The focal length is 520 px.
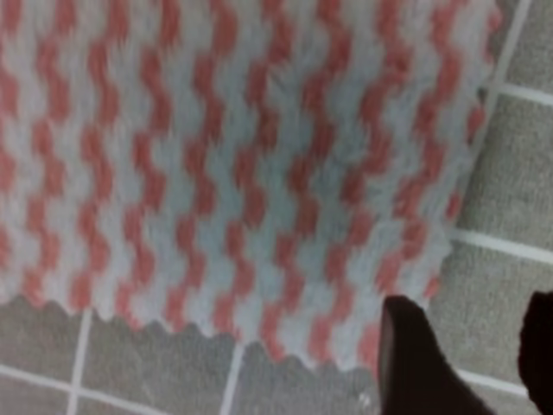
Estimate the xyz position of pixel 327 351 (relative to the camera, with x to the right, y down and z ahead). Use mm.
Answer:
(19, 39, 161)

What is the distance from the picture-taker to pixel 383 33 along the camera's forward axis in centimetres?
14.3

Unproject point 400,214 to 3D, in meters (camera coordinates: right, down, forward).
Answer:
(0.039, -0.002, 0.152)

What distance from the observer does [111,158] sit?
6.14 inches

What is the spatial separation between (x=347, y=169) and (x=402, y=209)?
0.019 metres

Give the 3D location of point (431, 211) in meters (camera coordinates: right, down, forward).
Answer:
(0.047, -0.003, 0.151)

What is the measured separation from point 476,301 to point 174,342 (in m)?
0.091

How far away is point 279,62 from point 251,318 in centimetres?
7.6

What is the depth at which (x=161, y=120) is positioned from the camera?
152 millimetres

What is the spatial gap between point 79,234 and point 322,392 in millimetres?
89

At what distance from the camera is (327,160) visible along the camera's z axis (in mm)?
151

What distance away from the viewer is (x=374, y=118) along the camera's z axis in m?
0.147

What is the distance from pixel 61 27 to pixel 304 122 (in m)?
0.073

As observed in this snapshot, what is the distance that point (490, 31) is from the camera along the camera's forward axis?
138 millimetres

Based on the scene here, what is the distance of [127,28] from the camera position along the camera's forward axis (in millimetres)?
148

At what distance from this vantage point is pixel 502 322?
0.503ft

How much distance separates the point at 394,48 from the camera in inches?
5.64
